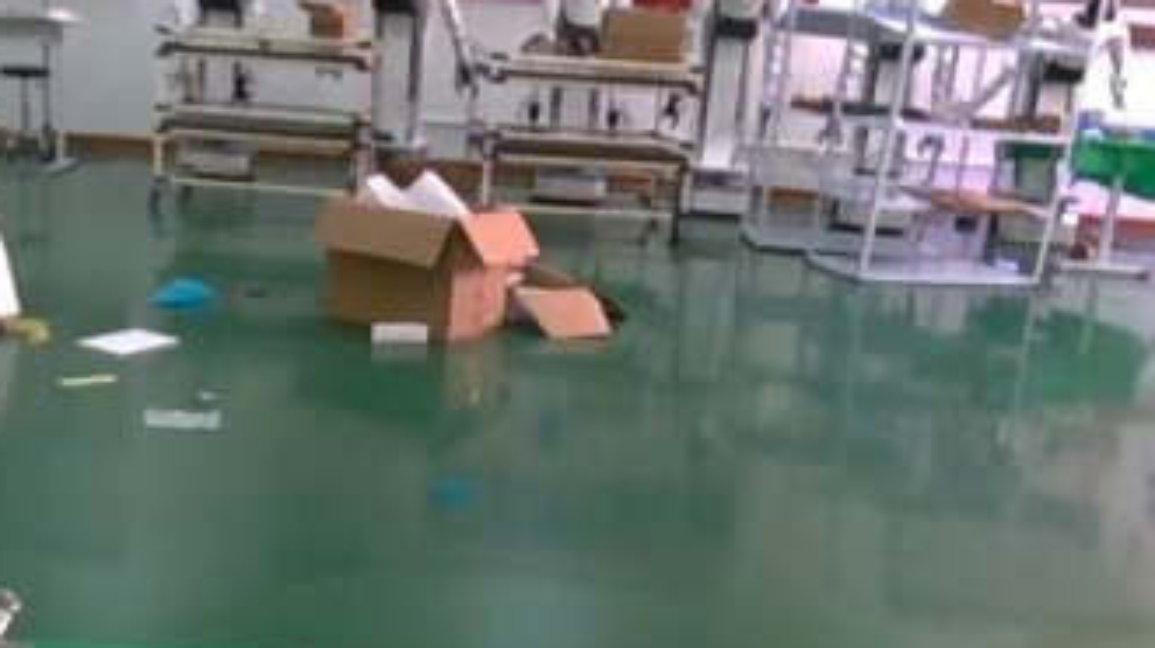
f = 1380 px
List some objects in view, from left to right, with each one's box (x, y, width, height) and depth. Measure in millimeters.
1. black stool: [0, 63, 60, 102]; 7690 mm
2. metal rack: [150, 28, 228, 182]; 7145 mm
3. brown cardboard box: [315, 196, 224, 144]; 4383 mm
4. metal rack: [466, 53, 234, 192]; 6840 mm
5. brown cardboard box: [602, 7, 84, 56]; 6777 mm

